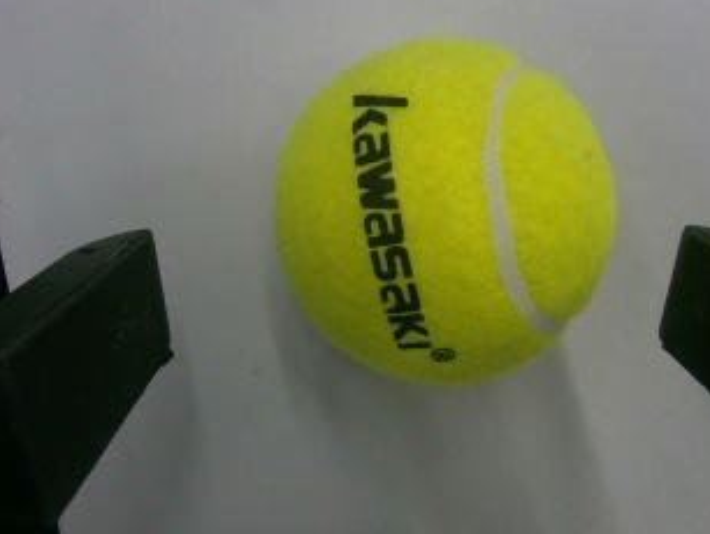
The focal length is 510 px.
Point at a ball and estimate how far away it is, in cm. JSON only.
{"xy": [444, 210], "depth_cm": 7.5}
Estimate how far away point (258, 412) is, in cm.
13.1
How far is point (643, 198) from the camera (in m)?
0.14
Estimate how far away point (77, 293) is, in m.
0.07
